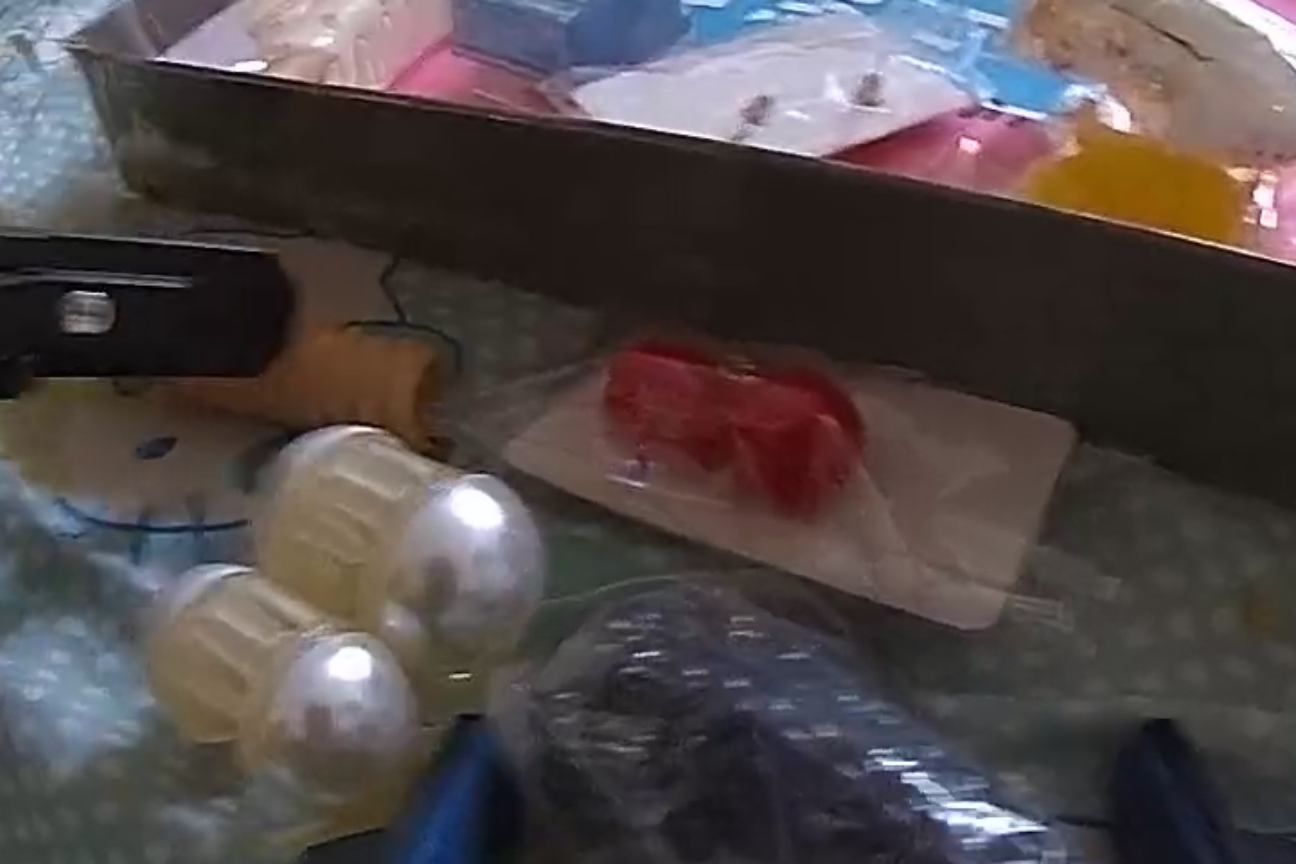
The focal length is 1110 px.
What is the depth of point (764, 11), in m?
0.23
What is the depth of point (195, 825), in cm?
10.9
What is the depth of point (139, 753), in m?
0.12
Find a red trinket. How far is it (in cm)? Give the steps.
Location: (755, 433)
Edges: (603, 411), (864, 453)
Apparent size = √((864 − 603)² + (453 − 411)²) = 264 px
Physical size ≈ 3.3 cm
Distance from the camera = focal length × physical size ÷ apparent size = 1110 × 3.3 ÷ 264 = 13.9 cm
